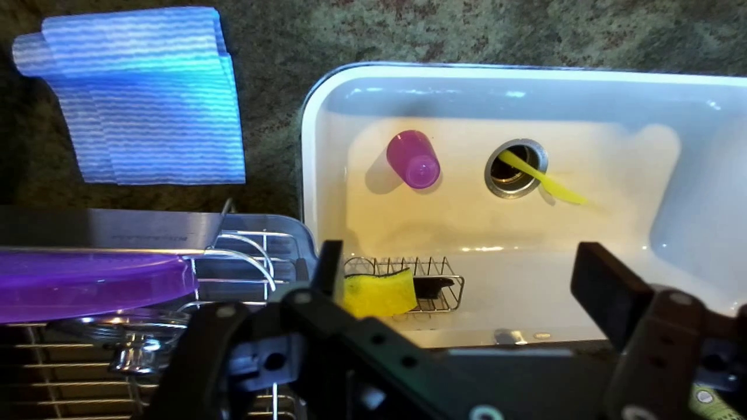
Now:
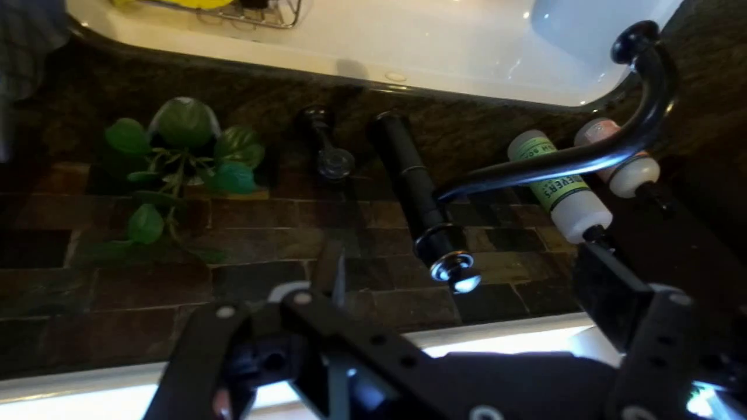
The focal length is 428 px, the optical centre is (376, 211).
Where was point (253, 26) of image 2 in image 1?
[428, 315]
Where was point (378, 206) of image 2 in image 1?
out of view
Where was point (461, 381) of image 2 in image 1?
on the gripper
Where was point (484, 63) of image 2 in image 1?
hidden
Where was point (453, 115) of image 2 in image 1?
[600, 361]
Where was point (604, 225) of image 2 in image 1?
out of view
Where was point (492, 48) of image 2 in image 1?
hidden
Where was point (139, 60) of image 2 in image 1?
hidden
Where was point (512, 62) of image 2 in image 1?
hidden
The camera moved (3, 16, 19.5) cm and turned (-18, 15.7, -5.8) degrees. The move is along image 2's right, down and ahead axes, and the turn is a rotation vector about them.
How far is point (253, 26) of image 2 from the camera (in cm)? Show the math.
Match in image 1: (428, 315)
Lens distortion: small
Without the rotation = (428, 315) rotated by (18, -15.7, 5.8) degrees = (306, 177)
Disparity in y = 177 - 26 = 151 px
Pixels from centre = 177 - 211 = -34 px
Depth = (focal length * move down - pixels from centre * move ahead) / disparity = (428 * 16 - (-34) * 19.5) / 151 = (6848 - (-663)) / 151 = 7511 / 151 = 49.7 cm
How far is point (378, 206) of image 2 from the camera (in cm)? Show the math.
Match in image 1: out of view, so can't triangulate
Depth by eye ~ 59.4 cm
